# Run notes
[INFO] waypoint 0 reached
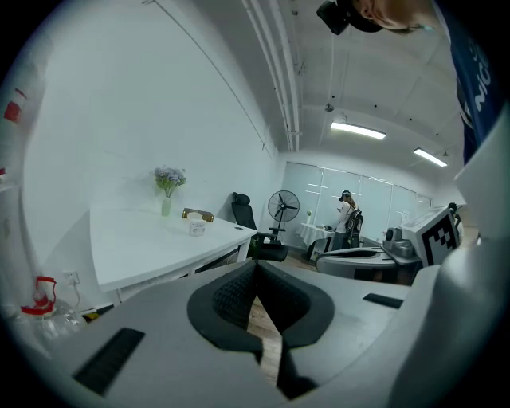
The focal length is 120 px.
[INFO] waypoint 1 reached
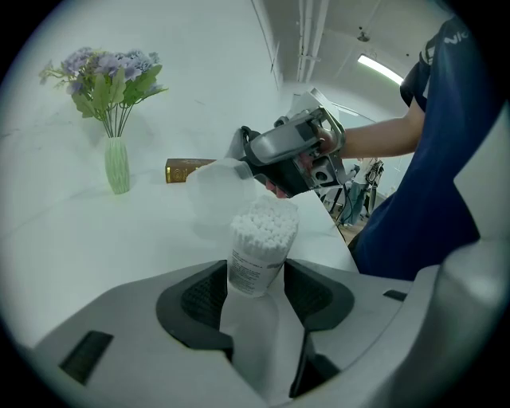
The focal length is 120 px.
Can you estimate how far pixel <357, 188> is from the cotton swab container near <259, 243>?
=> 2.40 meters
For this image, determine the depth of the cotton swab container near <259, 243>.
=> 0.07 meters
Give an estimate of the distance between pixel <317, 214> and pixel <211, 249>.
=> 0.27 meters
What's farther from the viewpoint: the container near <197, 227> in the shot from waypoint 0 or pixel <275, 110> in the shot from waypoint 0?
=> Pixel <275, 110> in the shot from waypoint 0
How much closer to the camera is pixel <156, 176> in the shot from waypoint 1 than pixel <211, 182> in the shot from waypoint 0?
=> 0.92 meters
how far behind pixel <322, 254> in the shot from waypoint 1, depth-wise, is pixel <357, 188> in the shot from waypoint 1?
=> 1.53 meters
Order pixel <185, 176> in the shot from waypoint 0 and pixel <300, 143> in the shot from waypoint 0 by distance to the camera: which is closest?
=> Pixel <185, 176> in the shot from waypoint 0
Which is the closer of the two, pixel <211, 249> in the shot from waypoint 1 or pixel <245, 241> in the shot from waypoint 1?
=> Pixel <245, 241> in the shot from waypoint 1
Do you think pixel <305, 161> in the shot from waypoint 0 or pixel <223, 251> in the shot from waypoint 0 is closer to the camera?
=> Pixel <223, 251> in the shot from waypoint 0
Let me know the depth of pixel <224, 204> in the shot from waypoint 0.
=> 1.55 meters
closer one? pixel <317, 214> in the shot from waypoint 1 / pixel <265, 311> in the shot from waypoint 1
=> Pixel <265, 311> in the shot from waypoint 1
